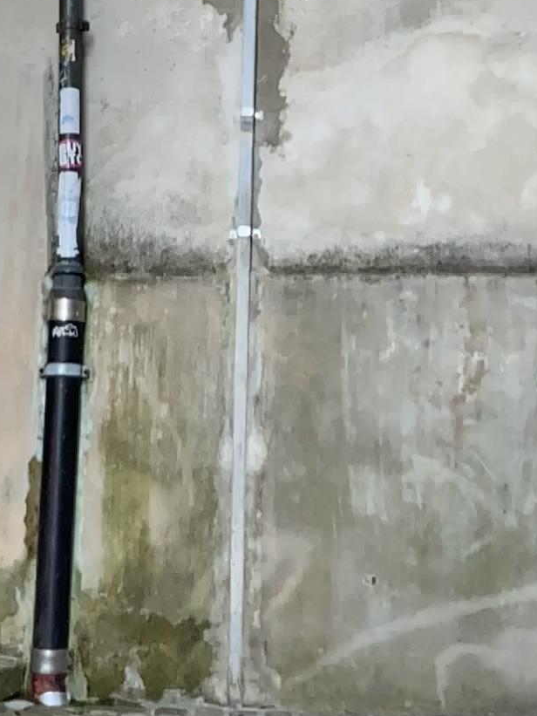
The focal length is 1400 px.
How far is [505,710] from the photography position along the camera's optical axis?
410 cm

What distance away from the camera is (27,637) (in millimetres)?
4220

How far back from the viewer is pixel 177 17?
4.50 meters

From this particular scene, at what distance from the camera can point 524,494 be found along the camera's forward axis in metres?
4.20

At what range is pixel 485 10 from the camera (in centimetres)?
445

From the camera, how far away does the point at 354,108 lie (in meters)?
4.43

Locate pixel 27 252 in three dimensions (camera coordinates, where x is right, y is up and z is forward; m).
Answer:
(-0.76, 0.33, 4.40)

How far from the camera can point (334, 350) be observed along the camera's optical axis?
4.31 m

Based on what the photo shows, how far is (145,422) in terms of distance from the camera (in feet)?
14.2

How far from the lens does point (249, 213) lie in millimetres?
4404

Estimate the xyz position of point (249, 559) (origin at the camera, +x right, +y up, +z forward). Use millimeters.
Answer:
(-58, -596, 4236)

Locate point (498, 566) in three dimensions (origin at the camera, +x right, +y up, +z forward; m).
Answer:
(0.66, -0.60, 4.18)
